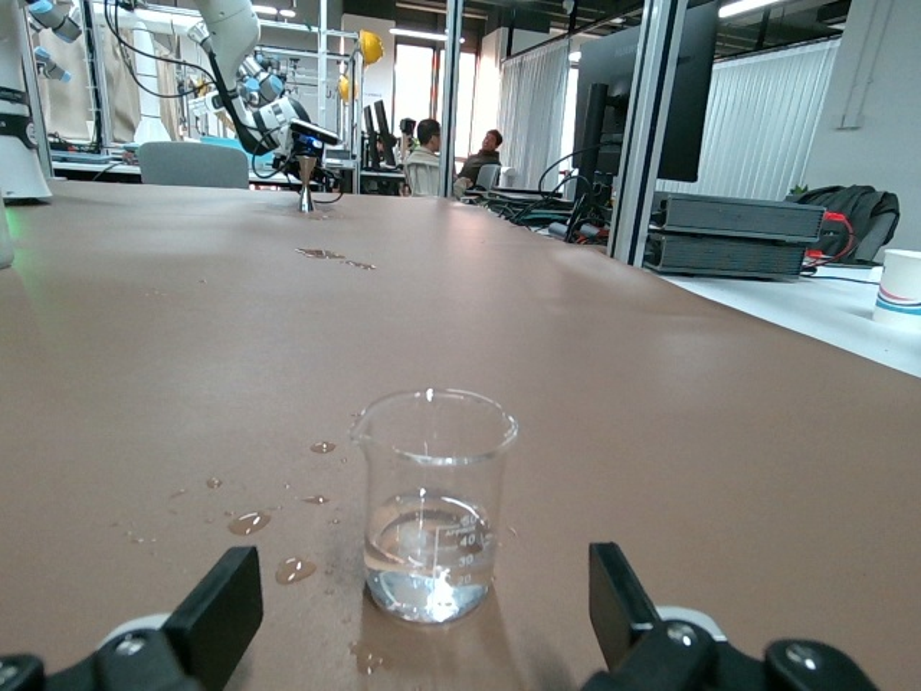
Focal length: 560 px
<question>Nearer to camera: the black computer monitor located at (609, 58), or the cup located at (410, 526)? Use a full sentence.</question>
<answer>Of the black computer monitor located at (609, 58) and the cup located at (410, 526), the one in front from the camera's view is the cup.</answer>
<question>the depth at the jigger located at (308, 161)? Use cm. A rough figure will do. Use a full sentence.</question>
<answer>The jigger located at (308, 161) has a depth from the camera of 121 centimeters.</answer>
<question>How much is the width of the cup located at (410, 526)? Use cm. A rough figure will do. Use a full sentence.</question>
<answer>The cup located at (410, 526) is roughly 4 centimeters across.</answer>
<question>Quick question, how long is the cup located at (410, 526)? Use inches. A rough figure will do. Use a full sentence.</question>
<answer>The true length of the cup located at (410, 526), not its pixel size, is 3 inches.</answer>
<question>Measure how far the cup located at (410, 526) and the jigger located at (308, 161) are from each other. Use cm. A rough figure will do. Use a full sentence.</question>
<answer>The cup located at (410, 526) and the jigger located at (308, 161) are 118 centimeters apart.</answer>
